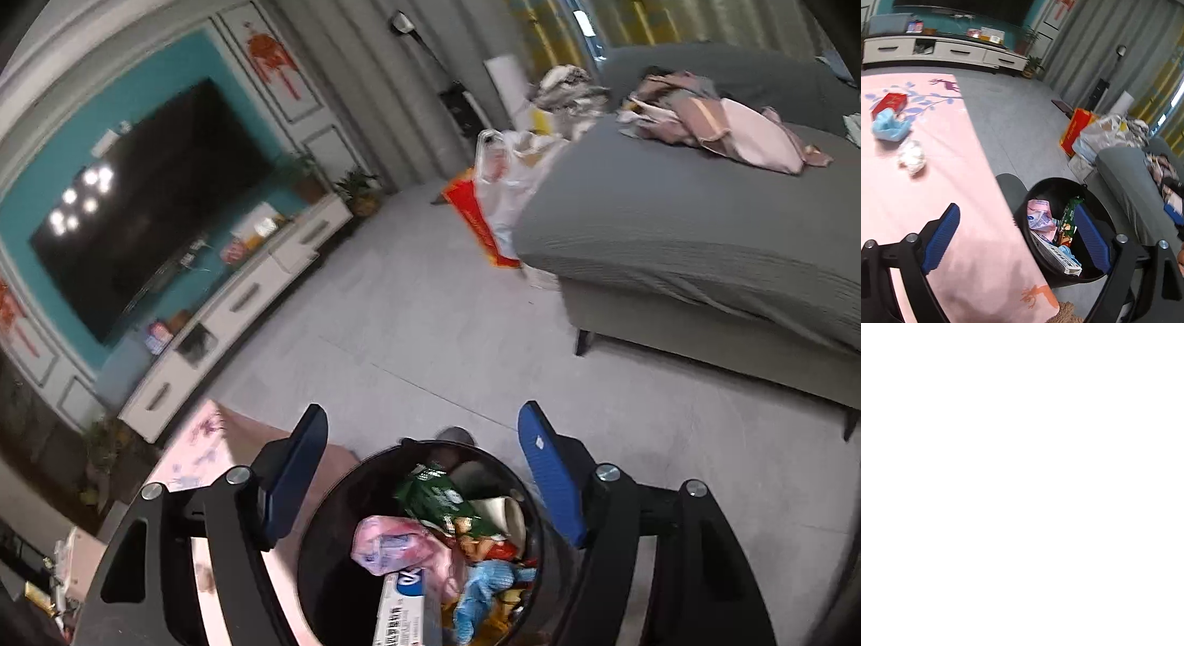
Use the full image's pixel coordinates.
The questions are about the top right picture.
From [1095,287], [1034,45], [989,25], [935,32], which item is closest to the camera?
[1095,287]

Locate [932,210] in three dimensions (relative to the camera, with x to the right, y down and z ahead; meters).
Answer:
(-0.119, 0.066, 0.186)

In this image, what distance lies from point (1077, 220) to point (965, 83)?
5.321 feet

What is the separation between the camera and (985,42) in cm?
150.5

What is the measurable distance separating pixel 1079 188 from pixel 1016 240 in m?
0.20

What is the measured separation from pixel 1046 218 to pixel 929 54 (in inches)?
74.44

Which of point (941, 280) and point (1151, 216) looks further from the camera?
point (1151, 216)

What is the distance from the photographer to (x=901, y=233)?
0.477ft

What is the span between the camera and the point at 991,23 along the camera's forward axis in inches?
58.42

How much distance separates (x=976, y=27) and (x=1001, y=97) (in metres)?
1.09

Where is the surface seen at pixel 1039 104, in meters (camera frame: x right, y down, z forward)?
(0.195, -0.622, 1.724)

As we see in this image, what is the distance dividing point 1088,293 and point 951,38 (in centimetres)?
229.4

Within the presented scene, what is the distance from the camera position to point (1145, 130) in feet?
3.44

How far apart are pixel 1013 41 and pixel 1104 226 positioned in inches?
95.64

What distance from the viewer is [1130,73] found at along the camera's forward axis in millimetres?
1384

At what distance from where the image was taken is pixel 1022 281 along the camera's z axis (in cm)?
17.2

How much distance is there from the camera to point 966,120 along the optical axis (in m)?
0.34

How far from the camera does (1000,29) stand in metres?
1.60

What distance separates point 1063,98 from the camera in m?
2.28

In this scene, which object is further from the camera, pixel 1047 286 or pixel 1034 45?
pixel 1034 45

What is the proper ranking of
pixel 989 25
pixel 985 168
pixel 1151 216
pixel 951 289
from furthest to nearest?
pixel 989 25, pixel 1151 216, pixel 985 168, pixel 951 289

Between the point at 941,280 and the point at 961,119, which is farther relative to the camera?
the point at 961,119

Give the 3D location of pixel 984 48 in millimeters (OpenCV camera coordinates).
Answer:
(-420, -1297, 1519)
